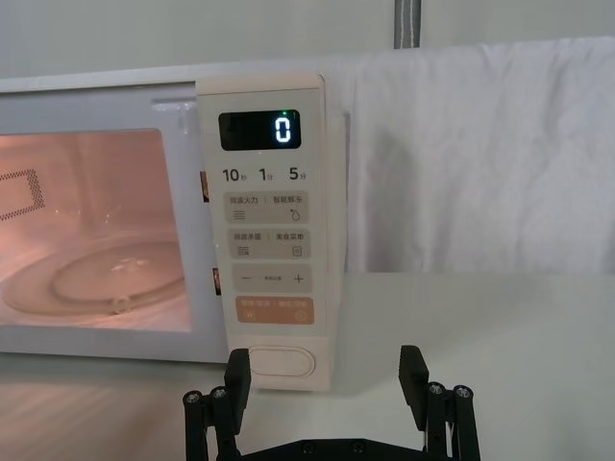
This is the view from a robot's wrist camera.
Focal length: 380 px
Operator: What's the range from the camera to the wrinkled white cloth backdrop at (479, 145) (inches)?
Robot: Around 22in
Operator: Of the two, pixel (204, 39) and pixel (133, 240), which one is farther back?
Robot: Pixel (204, 39)
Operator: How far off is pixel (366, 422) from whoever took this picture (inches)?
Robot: Around 11in
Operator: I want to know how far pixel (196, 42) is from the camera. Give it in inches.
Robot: Around 29in
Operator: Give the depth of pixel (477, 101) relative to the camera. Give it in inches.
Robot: Around 21in
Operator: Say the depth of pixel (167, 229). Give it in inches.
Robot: Around 23in
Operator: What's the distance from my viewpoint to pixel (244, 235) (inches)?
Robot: Around 10in
